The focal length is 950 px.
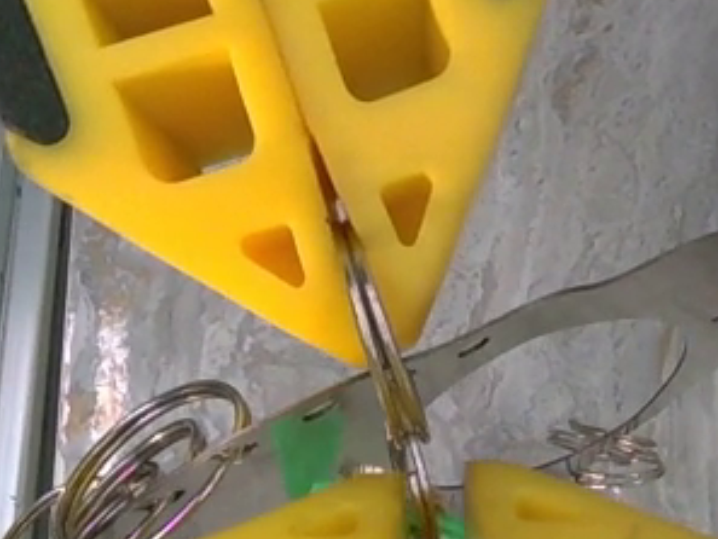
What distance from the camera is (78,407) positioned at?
0.289 meters

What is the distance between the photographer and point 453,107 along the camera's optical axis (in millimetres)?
87

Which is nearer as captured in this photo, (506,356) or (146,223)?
(146,223)

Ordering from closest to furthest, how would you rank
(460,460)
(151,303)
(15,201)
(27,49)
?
(27,49) → (460,460) → (151,303) → (15,201)

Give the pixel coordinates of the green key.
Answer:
[293,450]

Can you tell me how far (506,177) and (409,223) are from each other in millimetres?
224

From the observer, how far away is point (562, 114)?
0.317 m

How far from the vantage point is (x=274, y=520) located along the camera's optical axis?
83mm

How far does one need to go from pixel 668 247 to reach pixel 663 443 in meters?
0.062

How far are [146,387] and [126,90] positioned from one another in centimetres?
21.4

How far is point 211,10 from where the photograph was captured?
0.091 metres

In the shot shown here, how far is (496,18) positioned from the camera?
86mm

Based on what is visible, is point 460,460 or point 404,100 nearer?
point 404,100

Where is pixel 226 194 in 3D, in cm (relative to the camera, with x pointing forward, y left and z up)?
(8.7, 1.2, 0.7)

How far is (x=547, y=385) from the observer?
27.9cm

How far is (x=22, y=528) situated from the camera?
27.4 cm

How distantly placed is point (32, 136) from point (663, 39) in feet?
0.944

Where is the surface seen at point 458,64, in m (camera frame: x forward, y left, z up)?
(0.086, -0.009, 0.019)
